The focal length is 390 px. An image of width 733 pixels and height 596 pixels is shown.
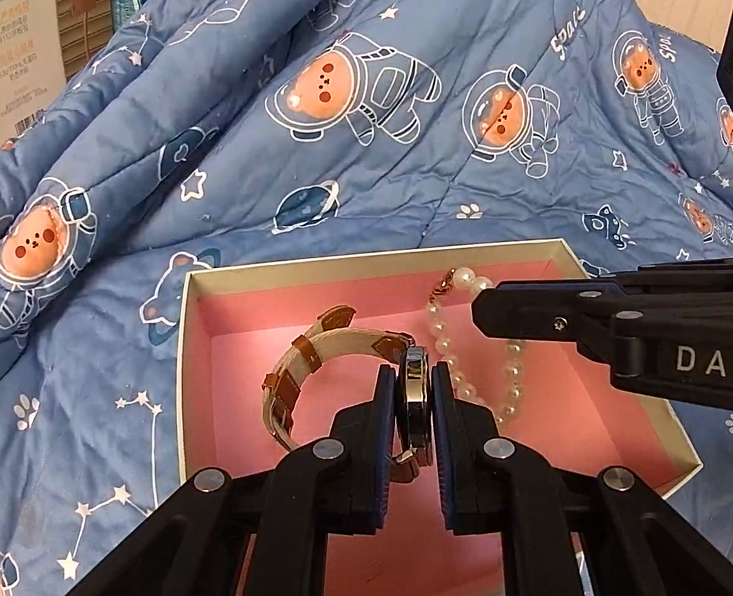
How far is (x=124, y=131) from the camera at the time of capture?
17.6 centimetres

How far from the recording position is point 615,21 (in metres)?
0.254

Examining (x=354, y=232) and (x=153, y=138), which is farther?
(x=354, y=232)

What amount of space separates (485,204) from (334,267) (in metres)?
0.163

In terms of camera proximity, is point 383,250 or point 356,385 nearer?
point 356,385

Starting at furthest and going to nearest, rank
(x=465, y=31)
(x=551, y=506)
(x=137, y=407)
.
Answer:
1. (x=465, y=31)
2. (x=137, y=407)
3. (x=551, y=506)

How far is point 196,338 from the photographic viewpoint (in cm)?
16.4

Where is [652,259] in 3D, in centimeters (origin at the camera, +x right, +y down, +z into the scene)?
(25.3, -3.1, 27.8)

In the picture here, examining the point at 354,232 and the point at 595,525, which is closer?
the point at 595,525

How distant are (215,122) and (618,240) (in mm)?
335

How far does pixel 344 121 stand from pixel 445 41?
9.2cm

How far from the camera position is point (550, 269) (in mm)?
215

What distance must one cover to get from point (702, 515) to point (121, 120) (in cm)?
41.0

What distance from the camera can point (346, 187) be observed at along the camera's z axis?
0.268 meters

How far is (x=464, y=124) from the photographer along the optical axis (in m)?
0.267

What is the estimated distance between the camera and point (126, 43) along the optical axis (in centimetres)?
22.4

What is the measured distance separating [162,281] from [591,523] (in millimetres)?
233

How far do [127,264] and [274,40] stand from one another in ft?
0.584

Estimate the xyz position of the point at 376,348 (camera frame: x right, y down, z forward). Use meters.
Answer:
(0.004, 0.019, 0.147)

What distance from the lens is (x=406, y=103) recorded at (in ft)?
0.791

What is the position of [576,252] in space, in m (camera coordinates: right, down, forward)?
(0.163, -0.034, 0.271)

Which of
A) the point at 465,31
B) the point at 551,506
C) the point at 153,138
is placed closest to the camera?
the point at 551,506

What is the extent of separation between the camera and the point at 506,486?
0.230 ft
